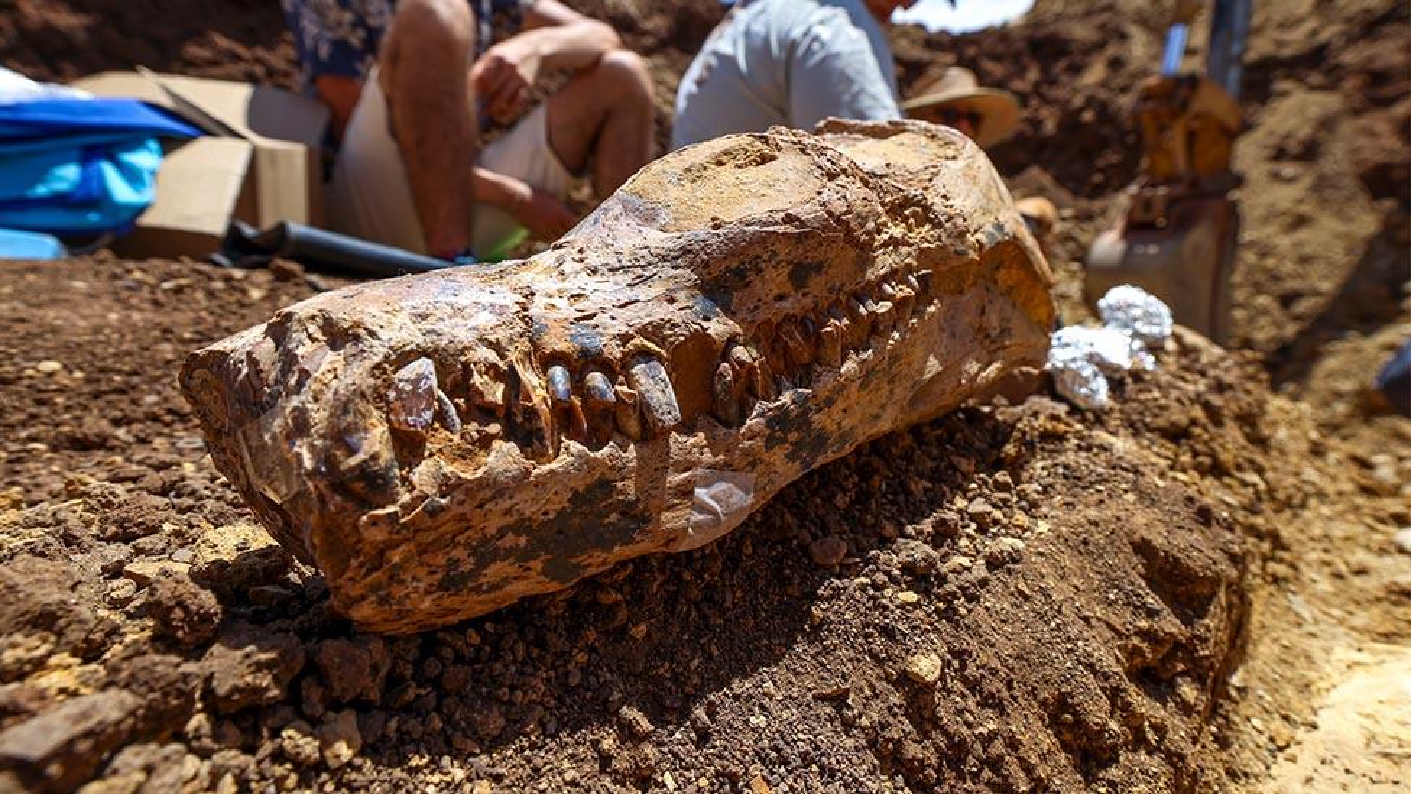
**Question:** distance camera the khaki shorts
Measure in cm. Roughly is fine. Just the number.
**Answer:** 212

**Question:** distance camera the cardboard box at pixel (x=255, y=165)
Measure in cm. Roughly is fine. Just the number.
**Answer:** 210

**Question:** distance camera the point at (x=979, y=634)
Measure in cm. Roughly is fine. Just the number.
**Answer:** 124

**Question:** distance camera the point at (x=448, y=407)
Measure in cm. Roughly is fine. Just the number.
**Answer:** 102

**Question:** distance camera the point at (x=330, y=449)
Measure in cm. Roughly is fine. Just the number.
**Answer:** 97

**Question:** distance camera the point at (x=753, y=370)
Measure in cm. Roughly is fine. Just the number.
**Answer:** 115

